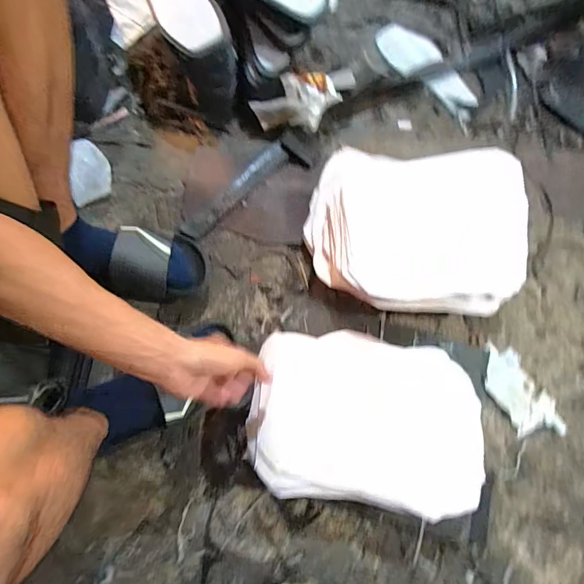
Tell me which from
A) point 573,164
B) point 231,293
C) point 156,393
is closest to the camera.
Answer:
point 156,393

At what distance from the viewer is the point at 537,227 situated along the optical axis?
1.999 feet

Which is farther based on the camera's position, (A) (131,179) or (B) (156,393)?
(A) (131,179)

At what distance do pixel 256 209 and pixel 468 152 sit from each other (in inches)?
12.99

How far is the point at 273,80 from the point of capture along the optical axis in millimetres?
651

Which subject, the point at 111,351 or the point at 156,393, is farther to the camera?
the point at 156,393

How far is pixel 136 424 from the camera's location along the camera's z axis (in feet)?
1.657

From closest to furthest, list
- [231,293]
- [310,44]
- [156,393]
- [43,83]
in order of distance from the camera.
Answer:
[43,83] < [156,393] < [231,293] < [310,44]

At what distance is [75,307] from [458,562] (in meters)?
0.579

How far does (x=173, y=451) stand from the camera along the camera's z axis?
0.542 metres

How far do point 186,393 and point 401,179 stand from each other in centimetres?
42.3

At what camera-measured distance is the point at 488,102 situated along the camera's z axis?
71.7 cm

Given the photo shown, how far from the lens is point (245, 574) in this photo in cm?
51.2

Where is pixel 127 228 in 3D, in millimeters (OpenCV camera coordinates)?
(-247, -95, 564)

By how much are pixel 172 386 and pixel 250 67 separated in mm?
552

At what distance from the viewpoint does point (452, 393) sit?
1.724ft

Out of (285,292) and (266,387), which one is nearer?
(266,387)

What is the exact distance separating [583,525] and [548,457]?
0.313 ft

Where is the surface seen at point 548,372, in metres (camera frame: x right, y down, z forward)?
(0.392, 0.123, 0.573)

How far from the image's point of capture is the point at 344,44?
751mm

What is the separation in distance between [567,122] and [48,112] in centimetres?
83.0

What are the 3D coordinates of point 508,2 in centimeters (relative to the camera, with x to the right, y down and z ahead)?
(44.0, -58.8, 76.3)

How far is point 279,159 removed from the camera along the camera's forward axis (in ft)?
2.149
